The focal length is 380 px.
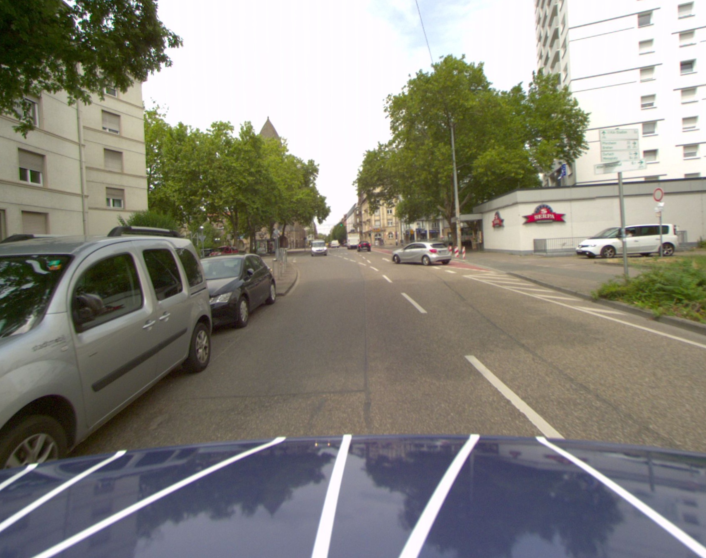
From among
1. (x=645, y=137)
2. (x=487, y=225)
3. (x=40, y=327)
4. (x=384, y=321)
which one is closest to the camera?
(x=40, y=327)

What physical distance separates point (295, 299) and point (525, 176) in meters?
28.4

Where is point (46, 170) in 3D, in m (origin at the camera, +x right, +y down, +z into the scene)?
(-15.86, -5.60, 18.88)

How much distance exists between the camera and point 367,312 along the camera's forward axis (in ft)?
30.8

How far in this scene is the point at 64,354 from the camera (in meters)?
2.67

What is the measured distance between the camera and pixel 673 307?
737 centimetres

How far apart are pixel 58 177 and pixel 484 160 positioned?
28109 mm

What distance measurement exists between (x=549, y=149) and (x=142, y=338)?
1354 inches

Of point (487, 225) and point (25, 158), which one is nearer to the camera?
point (25, 158)

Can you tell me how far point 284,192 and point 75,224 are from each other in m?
33.6

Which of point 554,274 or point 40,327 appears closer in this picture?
point 40,327

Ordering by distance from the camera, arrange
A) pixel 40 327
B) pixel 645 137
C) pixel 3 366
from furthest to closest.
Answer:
pixel 645 137, pixel 40 327, pixel 3 366

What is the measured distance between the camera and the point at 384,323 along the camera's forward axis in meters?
8.19

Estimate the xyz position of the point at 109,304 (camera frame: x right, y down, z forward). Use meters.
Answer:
(-2.94, 0.30, 4.55)

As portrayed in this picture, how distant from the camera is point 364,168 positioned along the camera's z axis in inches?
1792

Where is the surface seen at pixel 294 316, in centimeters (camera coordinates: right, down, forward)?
(-136, 85, 885)

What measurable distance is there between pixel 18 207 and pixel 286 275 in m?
12.9

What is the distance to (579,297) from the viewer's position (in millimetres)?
10372

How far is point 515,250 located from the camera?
2613cm

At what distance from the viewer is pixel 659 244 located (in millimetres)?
19481

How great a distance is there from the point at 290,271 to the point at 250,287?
44.2 ft

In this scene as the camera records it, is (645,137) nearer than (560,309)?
No

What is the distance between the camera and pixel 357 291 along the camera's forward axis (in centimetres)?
1378
